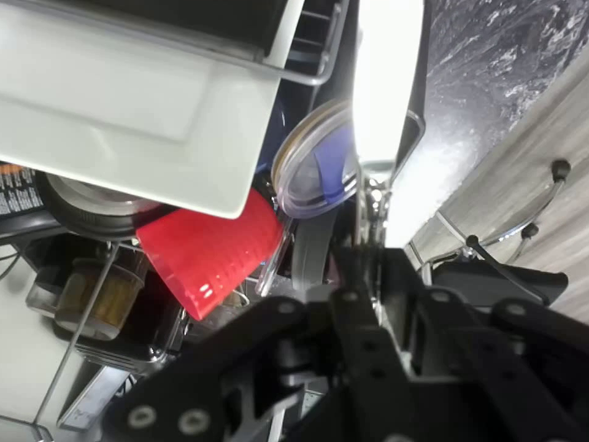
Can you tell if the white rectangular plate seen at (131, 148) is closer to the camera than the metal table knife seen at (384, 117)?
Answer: no
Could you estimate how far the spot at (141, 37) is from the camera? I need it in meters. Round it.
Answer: 0.22 m
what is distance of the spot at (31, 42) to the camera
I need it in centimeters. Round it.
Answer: 23 cm
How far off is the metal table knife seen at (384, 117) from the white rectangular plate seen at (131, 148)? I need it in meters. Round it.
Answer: 0.12 m
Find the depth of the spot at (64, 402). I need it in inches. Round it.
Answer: 45 in
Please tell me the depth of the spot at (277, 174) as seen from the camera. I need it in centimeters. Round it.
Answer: 26 cm
